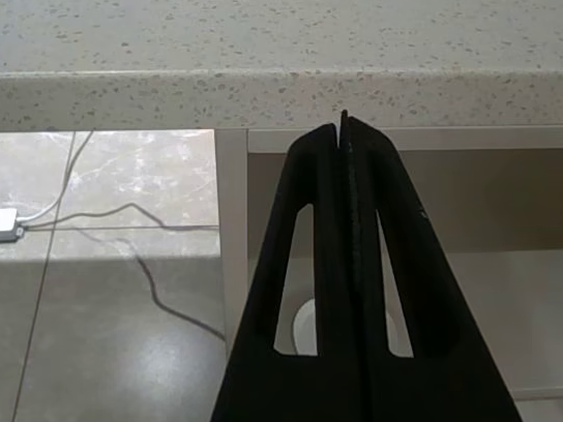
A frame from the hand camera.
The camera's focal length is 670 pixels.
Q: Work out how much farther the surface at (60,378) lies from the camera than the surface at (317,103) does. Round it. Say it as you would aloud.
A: seventy-six centimetres
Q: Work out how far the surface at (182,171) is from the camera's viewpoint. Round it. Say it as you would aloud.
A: one hundred thirty-eight centimetres
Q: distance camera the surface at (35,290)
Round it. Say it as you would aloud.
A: one hundred twenty centimetres
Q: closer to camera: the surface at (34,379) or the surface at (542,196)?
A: the surface at (542,196)
